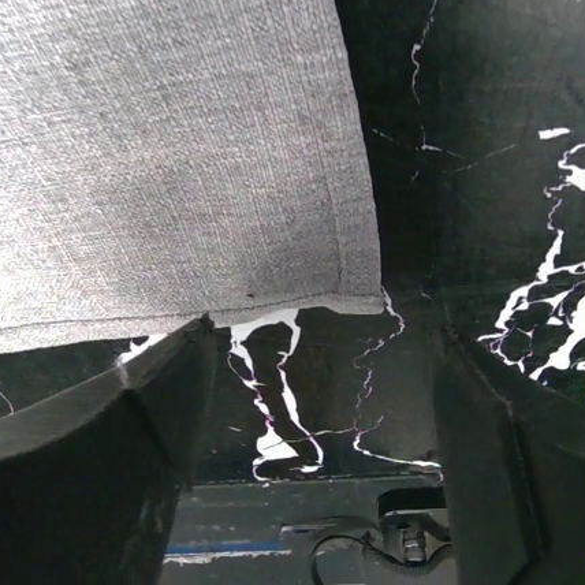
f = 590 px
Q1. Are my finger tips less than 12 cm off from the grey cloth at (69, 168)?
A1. yep

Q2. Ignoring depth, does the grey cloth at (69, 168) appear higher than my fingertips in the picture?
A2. yep

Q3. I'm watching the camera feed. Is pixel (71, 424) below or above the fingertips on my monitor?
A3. below

